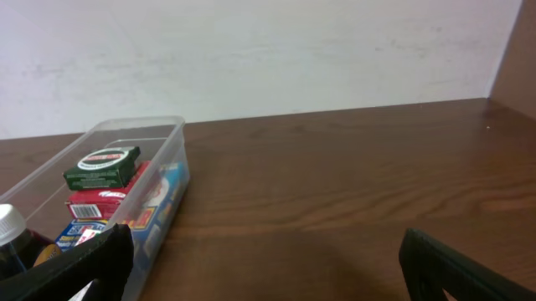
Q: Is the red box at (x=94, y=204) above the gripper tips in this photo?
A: Yes.
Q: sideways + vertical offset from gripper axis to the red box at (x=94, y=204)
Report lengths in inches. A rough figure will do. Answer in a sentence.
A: Shift 8 inches left and 4 inches down.
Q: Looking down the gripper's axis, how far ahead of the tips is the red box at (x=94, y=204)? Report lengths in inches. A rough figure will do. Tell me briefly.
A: Approx. 7 inches.
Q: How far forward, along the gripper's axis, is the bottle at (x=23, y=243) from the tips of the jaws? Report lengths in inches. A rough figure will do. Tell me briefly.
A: About 4 inches along the axis.
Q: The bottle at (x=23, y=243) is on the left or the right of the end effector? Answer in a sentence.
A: I'm going with left.
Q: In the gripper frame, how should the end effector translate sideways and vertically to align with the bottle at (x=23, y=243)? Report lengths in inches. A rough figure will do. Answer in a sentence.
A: Go 8 inches left and 3 inches down.
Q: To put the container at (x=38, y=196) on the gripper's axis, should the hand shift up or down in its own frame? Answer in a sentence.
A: Move the gripper down.
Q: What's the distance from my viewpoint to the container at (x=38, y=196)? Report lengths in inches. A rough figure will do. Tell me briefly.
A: Approximately 11 inches.
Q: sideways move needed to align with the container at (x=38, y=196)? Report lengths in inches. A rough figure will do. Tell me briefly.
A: 9 inches left.
